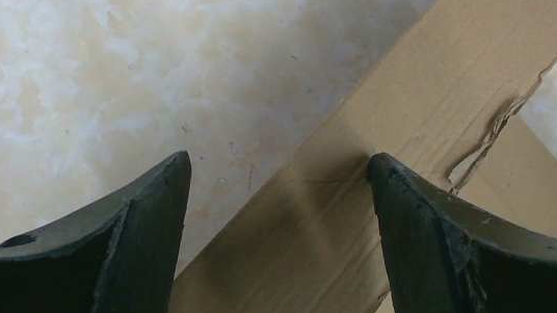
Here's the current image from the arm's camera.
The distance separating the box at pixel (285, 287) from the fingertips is 4.3 cm.
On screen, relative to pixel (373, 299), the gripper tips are higher.
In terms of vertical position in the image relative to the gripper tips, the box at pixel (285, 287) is further down.
